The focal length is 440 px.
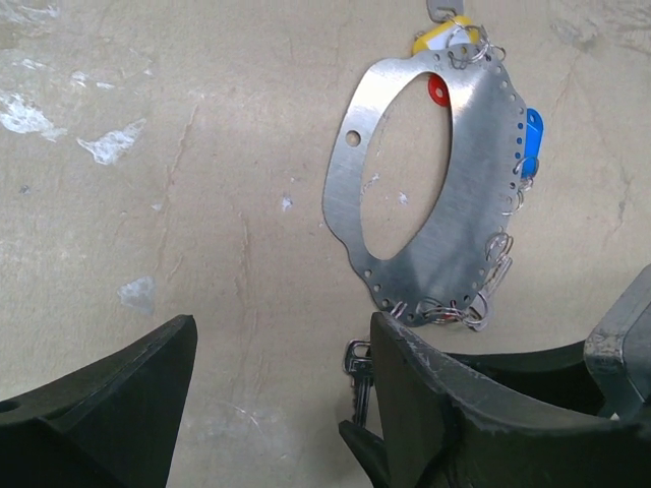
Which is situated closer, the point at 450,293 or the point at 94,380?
the point at 94,380

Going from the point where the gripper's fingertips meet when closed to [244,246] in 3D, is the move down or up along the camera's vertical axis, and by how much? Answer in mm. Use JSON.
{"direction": "up", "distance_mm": 25}

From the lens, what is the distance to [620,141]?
1.082ft

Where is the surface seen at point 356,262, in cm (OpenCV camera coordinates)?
(1.7, 1.0, 24.0)

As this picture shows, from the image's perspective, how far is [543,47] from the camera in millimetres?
303

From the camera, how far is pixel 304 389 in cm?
22.6

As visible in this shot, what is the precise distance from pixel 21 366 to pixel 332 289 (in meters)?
0.146

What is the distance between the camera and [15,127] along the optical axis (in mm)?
180

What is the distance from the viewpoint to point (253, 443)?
0.215 meters

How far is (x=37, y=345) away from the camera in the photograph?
0.590ft

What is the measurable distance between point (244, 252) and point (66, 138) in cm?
9.4

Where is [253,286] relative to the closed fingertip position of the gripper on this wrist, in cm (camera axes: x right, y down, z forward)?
(-2.2, -0.5, 7.1)

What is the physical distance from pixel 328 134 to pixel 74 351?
162 millimetres

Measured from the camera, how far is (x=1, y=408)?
0.223 feet

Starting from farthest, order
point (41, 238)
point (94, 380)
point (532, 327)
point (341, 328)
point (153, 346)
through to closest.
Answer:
point (532, 327) → point (341, 328) → point (41, 238) → point (153, 346) → point (94, 380)

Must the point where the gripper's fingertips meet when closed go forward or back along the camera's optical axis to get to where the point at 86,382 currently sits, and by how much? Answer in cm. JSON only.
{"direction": "back", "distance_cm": 6.5}

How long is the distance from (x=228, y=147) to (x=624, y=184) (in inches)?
11.47

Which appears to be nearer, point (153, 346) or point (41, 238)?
point (153, 346)

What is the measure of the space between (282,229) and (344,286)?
0.046m

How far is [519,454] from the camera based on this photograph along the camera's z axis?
5.1 centimetres

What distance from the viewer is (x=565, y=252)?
30.3 cm

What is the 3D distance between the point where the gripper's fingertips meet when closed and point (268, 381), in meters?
0.085

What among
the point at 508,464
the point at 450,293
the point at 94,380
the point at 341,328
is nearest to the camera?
the point at 508,464

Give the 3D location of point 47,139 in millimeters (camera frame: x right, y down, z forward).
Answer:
(-122, -45, 185)

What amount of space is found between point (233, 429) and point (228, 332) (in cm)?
4.8

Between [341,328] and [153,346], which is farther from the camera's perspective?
[341,328]

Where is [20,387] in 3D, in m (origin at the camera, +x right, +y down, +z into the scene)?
(-0.129, 0.061, 0.177)
